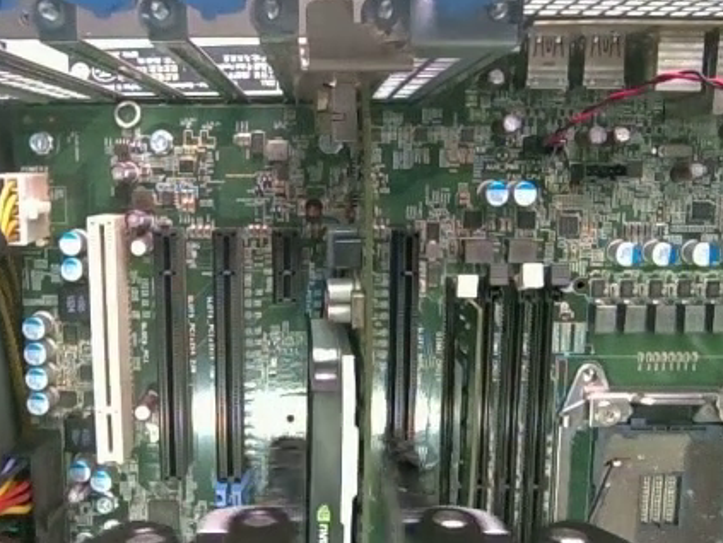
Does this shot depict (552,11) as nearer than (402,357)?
Yes

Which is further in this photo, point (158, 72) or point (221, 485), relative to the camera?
point (221, 485)

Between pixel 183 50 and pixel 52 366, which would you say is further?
pixel 52 366

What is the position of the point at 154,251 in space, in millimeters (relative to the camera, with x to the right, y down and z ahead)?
(-70, -7, 224)

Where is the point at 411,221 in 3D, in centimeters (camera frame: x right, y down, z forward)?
(1.7, -1.8, 23.6)

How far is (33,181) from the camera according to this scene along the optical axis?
0.211 m

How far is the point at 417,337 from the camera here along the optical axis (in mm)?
241

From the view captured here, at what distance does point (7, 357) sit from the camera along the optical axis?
23.2cm

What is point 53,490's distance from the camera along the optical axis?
0.228m

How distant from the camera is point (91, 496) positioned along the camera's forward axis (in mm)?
240

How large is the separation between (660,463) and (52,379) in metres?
0.221

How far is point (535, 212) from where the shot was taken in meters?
0.238

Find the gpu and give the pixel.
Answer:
[332,480]

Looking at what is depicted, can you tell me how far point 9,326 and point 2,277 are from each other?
0.71 inches

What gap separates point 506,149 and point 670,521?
15.0cm

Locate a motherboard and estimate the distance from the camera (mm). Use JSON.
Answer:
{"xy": [241, 284], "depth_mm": 233}

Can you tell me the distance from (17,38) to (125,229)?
0.108m

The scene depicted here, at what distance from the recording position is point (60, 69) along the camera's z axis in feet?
0.509

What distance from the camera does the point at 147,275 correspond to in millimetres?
230
